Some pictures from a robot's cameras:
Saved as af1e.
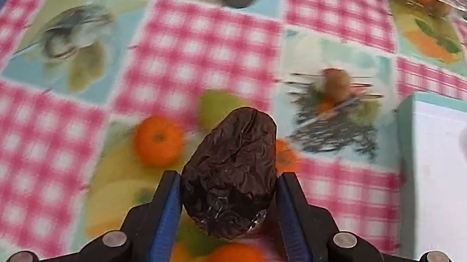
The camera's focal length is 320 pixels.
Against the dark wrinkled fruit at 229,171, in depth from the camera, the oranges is farther.
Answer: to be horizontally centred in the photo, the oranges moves right.
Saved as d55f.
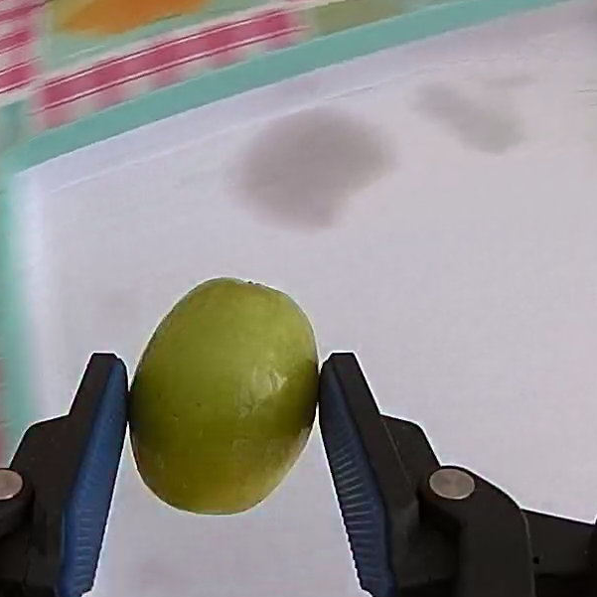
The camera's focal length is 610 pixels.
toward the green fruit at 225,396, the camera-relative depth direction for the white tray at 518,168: closer
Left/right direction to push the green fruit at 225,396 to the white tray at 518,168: right.
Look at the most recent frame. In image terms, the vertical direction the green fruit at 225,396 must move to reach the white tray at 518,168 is up.
